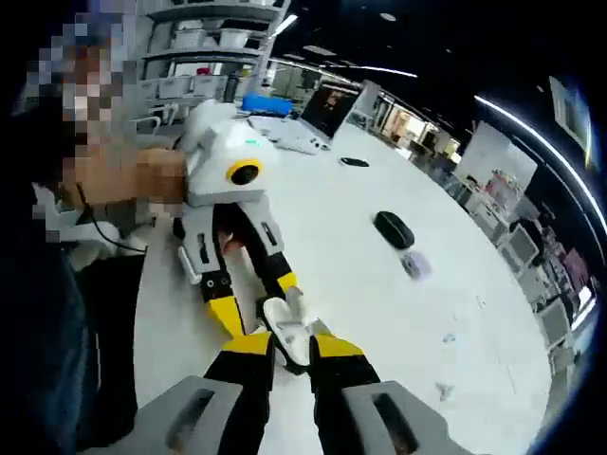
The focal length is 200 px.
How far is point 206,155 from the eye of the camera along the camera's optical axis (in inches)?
4.92

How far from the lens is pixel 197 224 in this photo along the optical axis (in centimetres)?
15.2

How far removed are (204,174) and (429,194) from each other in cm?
79.3

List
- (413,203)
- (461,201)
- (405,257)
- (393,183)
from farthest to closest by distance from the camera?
(461,201), (393,183), (413,203), (405,257)

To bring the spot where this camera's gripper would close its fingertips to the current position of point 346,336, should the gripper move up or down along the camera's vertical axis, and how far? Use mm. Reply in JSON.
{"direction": "down", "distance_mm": 47}

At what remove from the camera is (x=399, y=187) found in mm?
573

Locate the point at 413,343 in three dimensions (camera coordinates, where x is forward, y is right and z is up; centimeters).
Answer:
(19.6, 14.8, -13.0)

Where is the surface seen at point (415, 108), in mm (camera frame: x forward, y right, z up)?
(3796, 3244, 3563)

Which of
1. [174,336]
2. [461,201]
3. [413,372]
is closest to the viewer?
[174,336]

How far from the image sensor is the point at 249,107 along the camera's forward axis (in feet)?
2.920

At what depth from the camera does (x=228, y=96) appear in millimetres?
930

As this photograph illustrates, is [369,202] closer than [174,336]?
No

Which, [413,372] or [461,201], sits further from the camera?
[461,201]

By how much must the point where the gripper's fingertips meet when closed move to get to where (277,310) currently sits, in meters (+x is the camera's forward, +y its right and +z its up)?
(0.026, -0.026, -0.001)

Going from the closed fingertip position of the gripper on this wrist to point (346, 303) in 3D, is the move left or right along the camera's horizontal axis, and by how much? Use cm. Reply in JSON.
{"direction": "right", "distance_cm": 4.8}

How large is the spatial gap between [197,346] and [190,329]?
0.018 m

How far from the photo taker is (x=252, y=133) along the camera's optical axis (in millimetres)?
135

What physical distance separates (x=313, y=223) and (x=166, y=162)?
0.226 m

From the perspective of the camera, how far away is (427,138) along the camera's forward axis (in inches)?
158.17

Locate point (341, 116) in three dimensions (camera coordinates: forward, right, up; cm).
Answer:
(55.5, 15.2, 40.9)

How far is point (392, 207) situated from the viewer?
440 mm

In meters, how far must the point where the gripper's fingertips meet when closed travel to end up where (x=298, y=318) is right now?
0.024

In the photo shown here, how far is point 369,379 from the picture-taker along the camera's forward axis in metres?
0.064

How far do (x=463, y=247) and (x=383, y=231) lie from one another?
33.6 cm

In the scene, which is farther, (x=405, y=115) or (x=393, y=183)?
(x=405, y=115)

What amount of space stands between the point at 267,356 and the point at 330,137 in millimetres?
662

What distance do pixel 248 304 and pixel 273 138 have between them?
497 millimetres
